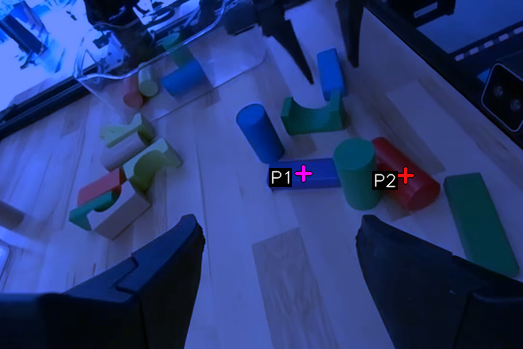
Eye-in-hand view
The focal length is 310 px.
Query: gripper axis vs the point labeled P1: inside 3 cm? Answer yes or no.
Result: no
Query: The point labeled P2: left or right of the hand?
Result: I'm going with right.
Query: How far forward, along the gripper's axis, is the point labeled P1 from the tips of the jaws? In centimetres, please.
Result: Looks like 17.7 cm.
